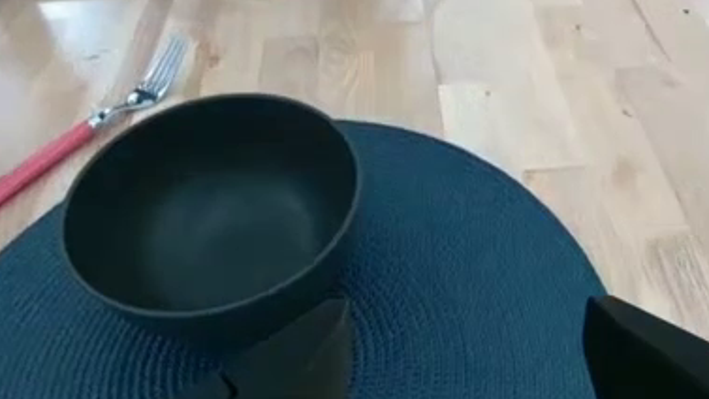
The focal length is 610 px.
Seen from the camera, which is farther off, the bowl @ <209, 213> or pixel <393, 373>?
The bowl @ <209, 213>, I'd say.
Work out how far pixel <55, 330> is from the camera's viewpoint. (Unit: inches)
Roughly 13.9 in.
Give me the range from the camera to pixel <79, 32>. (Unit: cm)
About 57.4 cm.
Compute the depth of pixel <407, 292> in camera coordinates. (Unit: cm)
Depth: 34.3 cm.
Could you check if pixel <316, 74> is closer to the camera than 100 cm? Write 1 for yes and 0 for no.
1
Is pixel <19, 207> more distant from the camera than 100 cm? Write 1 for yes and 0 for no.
0
